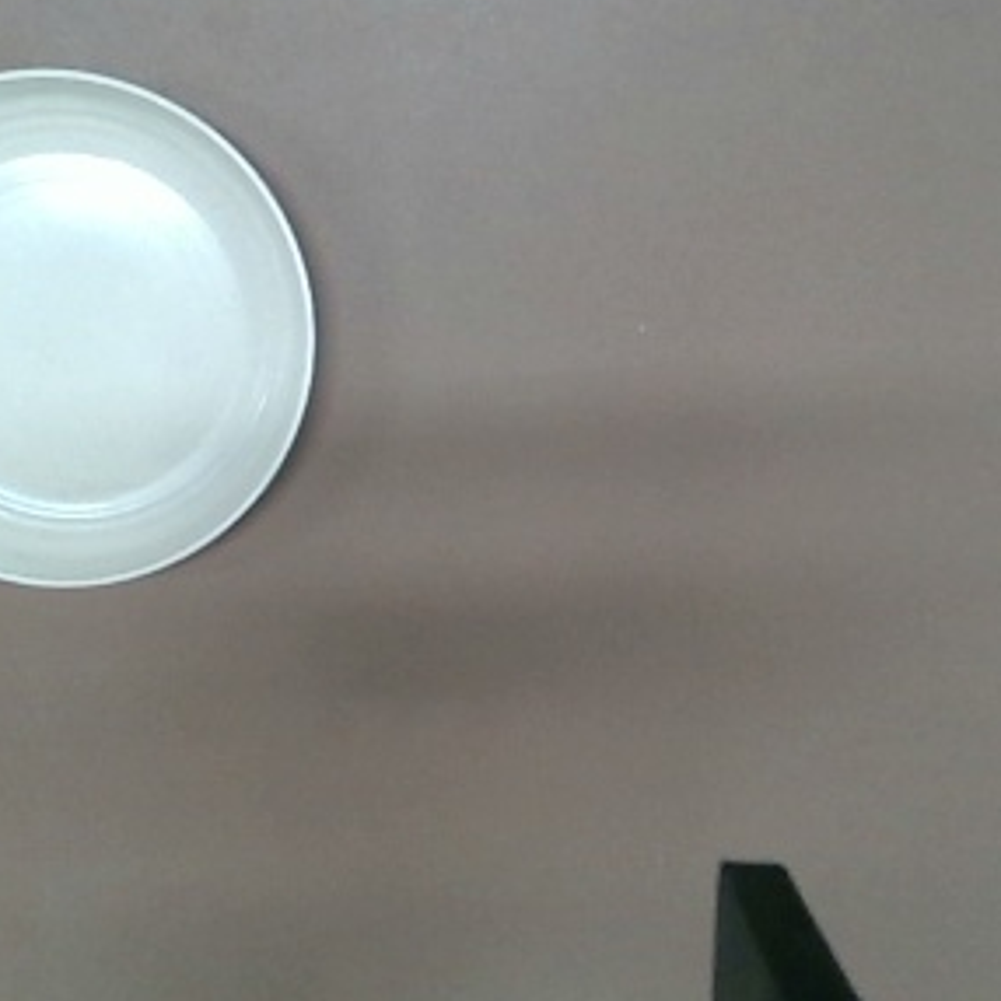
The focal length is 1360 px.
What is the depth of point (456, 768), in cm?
56.6
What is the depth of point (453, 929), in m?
0.578
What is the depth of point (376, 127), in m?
0.524
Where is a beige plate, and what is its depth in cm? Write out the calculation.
Position in the image: (50, 330)
Edges: (54, 71), (54, 586)
Size in pixels = 586 - 71 = 515 px
Physical size ≈ 19.8 cm
Depth = focal length × physical size / size in pixels = 1360 × 19.8 / 515 = 52.3 cm
